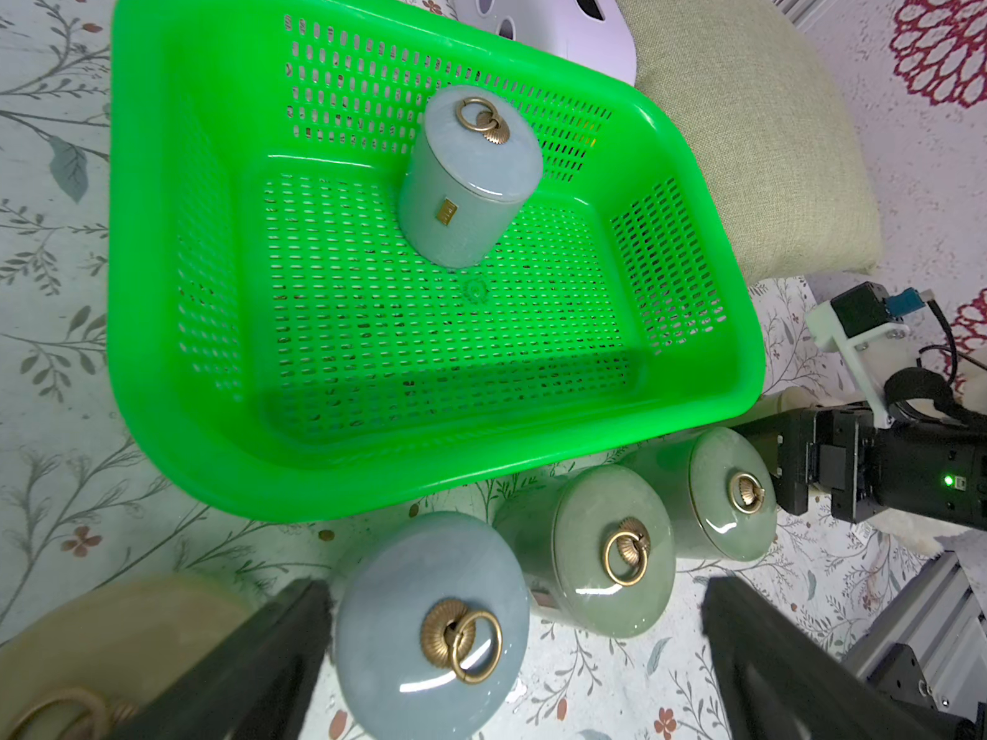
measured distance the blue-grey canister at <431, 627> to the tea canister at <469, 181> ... 0.211 m
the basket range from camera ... 0.168 m
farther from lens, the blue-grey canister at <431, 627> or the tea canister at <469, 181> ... the tea canister
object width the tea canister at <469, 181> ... 0.078 m
